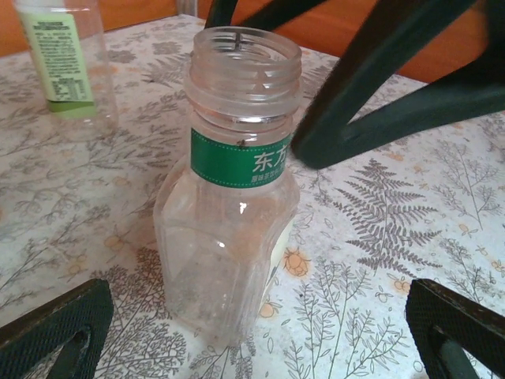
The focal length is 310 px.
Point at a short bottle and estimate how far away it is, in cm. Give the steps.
Pixel: (64, 31)
Edge pixels: (38, 73), (107, 59)
Span in the image = √((107 − 38)² + (73 − 59)²) = 70 px
Physical span ≈ 5.7 cm
Distance from the camera = focal length × physical span / span in the image = 310 × 5.7 / 70 = 25.2 cm
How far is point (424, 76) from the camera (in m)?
0.60
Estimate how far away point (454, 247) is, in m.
0.26
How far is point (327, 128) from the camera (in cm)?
8.1
